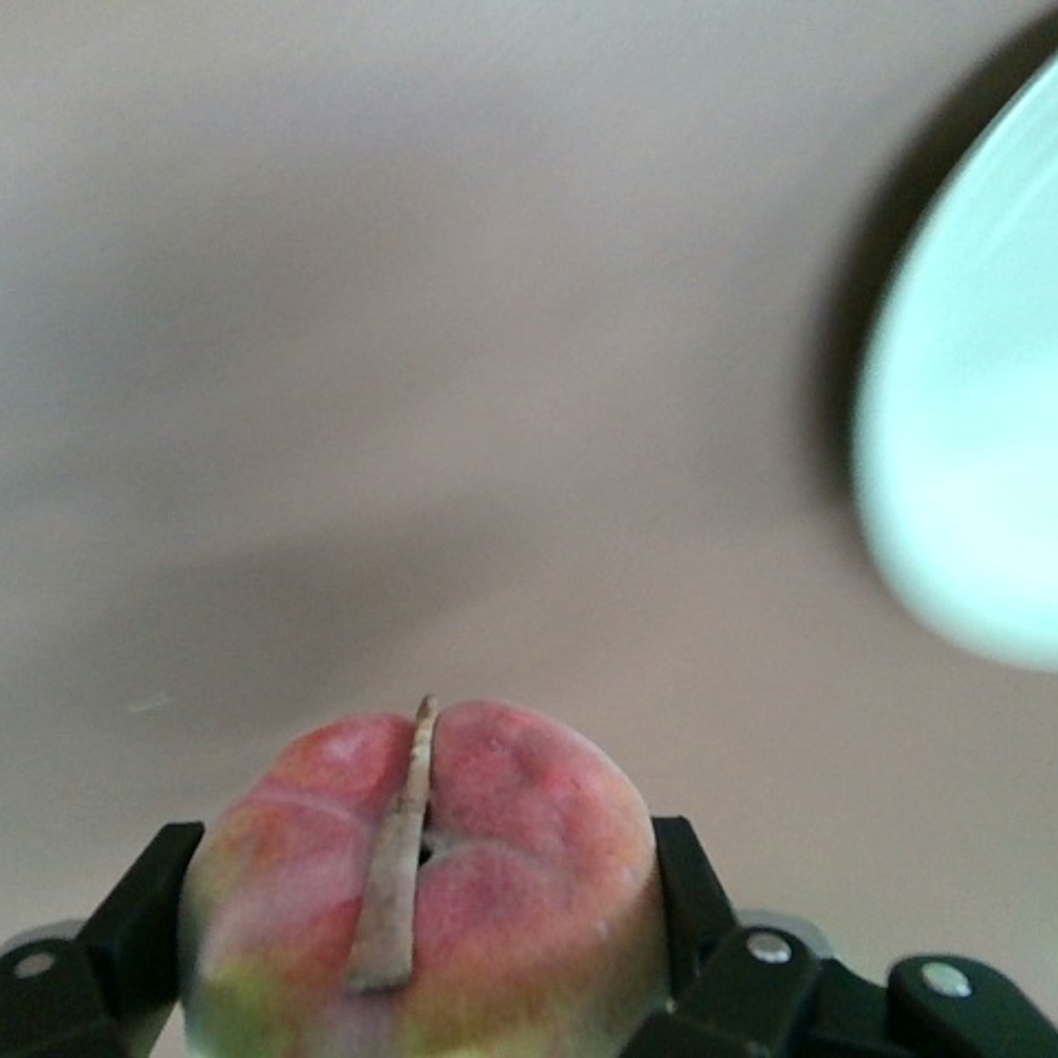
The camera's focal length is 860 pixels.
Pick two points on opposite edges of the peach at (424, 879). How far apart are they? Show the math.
Physical span ~ 7.2 cm
Endpoints: (188, 879), (657, 879)
Apparent span = 657 - 188 = 469 px
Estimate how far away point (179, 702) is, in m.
0.31
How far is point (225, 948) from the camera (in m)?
0.12
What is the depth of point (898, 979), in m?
0.10
